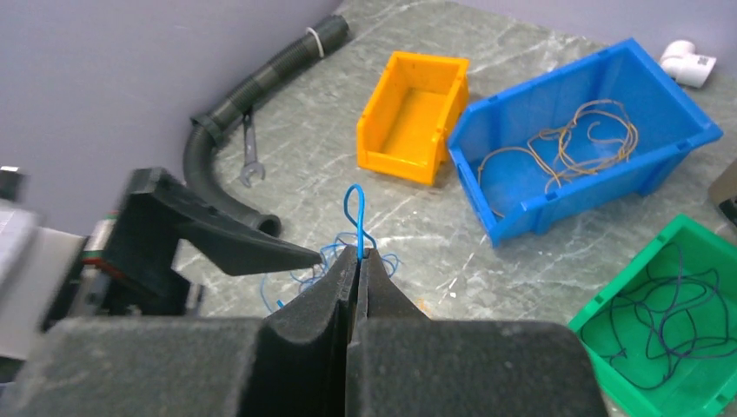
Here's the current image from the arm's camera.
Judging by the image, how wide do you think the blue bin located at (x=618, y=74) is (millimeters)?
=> 169 mm
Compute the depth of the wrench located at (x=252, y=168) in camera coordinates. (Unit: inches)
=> 26.0 in
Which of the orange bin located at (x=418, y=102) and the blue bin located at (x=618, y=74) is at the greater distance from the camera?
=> the orange bin
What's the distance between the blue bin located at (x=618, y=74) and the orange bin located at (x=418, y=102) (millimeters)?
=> 278 mm
